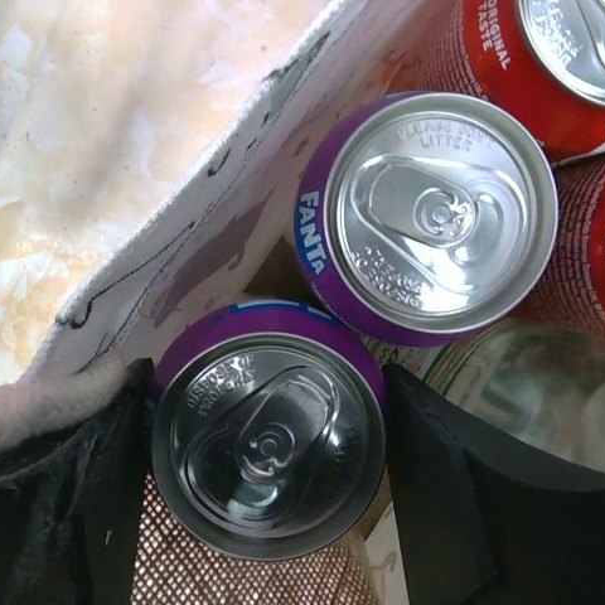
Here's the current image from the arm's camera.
Q1. Teleop here, how wide is the purple Fanta can at (427, 213) so I can set the jaws? Tell me briefly.
A1. roughly 6.2 centimetres

Q2. How far back from the lens is the red can at (589, 74)? Tell me briefly.
A2. About 10.9 centimetres from the camera.

Q3. Where along the depth axis is the purple Fanta can at (427, 213), counting from the camera? Tell me briefly.
A3. Maybe 11.6 centimetres.

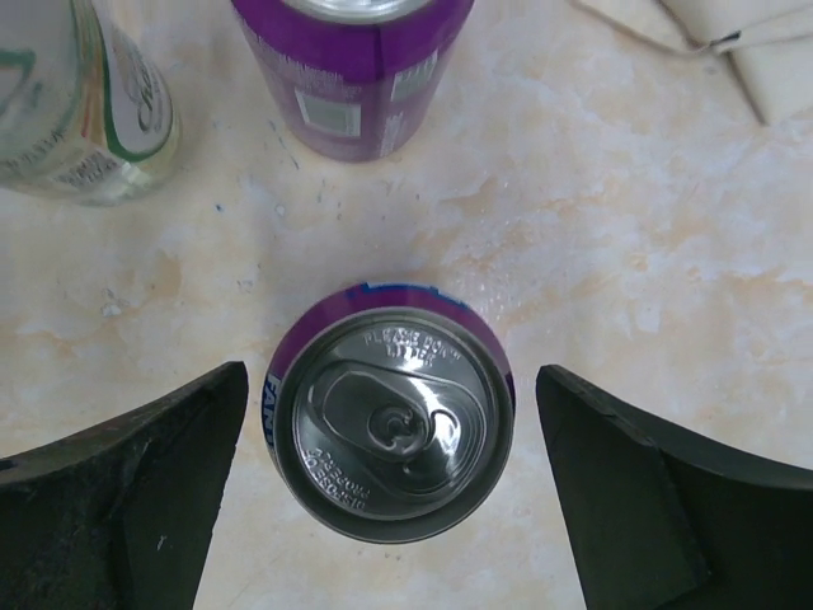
Q4. Teleop here, how wide is the beverage can at (388, 390) so I can set the jaws? Tell me briefly.
A4. roughly 5.8 centimetres

Q5. How far back from the lens is the beverage can at (388, 390)? Tell me briefly.
A5. About 11.0 centimetres from the camera.

Q6. Where along the depth axis is the bottle, counting from the camera? Tell me briefly.
A6. Maybe 13.4 centimetres.

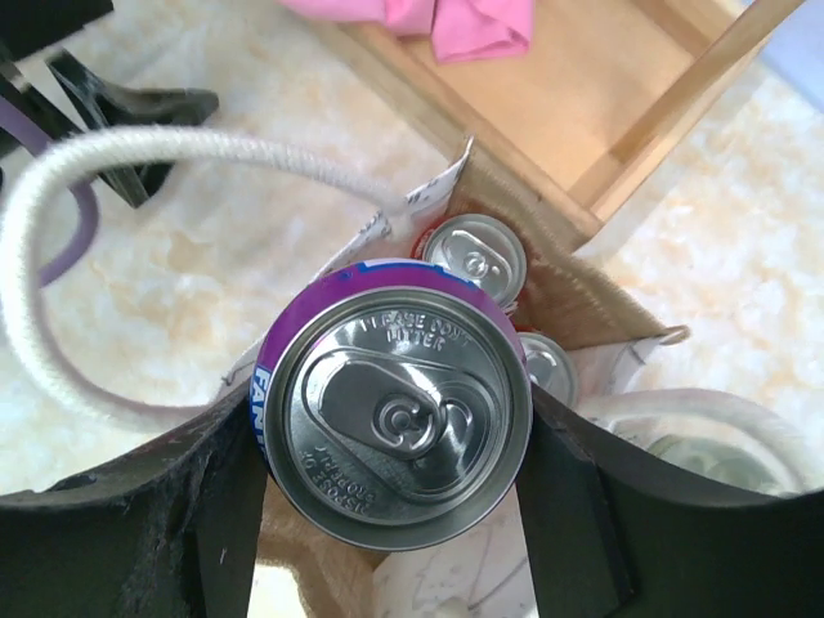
Q7. Teleop here, how wide is the purple can so I can set the jaws? Tell me briefly.
A7. roughly 5.8 centimetres

Q8. How far back from the lens is the purple can? Tell me briefly.
A8. About 10.0 centimetres from the camera.

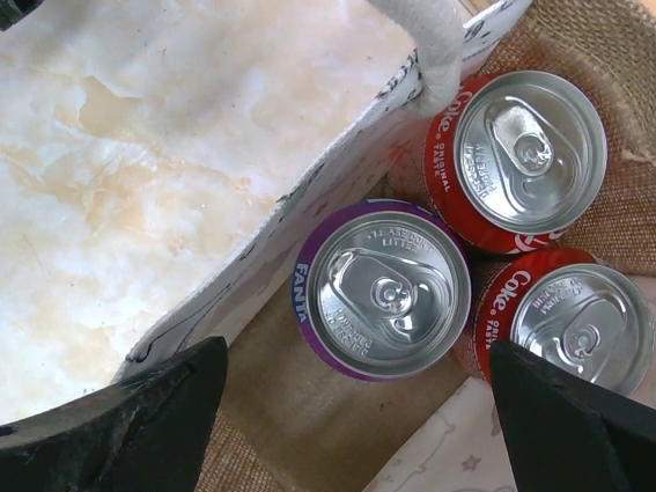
Q9. How far back from the lens is the purple can at (382, 284)? Tell me briefly.
A9. About 14.6 centimetres from the camera.

